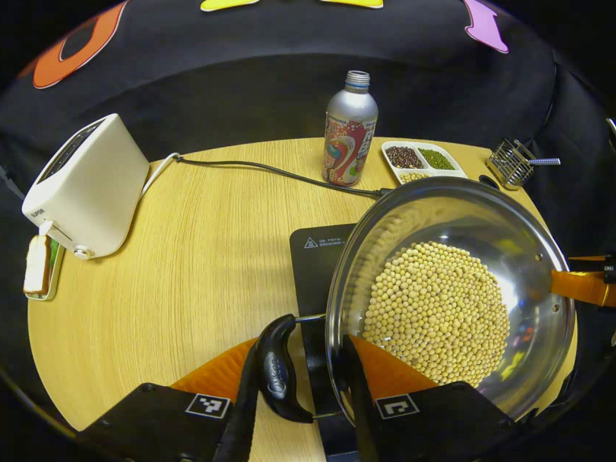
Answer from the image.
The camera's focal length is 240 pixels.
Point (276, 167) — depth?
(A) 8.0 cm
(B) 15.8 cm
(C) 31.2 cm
C
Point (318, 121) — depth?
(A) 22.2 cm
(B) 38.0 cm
B
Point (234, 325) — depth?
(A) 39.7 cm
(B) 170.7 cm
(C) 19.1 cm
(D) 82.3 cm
C
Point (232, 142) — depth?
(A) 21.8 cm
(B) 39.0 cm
B
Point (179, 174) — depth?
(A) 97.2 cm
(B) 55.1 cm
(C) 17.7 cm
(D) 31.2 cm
D
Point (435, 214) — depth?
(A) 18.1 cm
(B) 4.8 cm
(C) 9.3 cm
A
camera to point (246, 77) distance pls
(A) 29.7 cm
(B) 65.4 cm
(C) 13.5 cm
A
